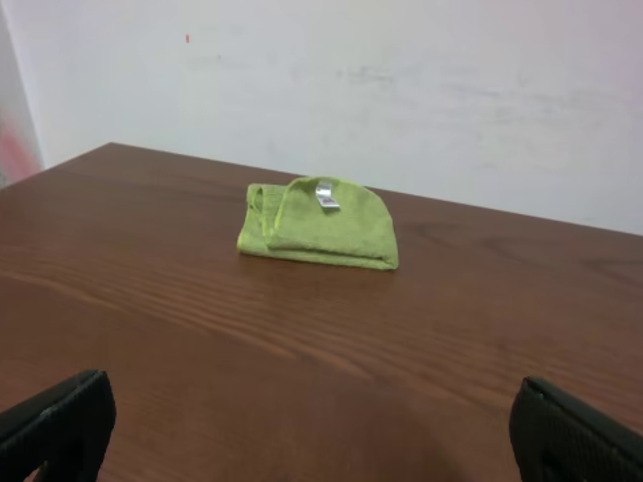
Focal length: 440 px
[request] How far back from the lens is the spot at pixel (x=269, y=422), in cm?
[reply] The depth of the spot at pixel (x=269, y=422) is 28.6 centimetres.
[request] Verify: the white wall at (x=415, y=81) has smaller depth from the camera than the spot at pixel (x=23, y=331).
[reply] no
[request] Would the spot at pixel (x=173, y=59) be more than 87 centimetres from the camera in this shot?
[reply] no
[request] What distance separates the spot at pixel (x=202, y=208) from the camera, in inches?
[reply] The camera is separated from the spot at pixel (x=202, y=208) by 21.3 inches.
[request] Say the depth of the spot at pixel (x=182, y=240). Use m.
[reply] Seen from the camera, the spot at pixel (x=182, y=240) lies at a depth of 0.475 metres.
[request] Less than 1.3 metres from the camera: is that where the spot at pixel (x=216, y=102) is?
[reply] yes
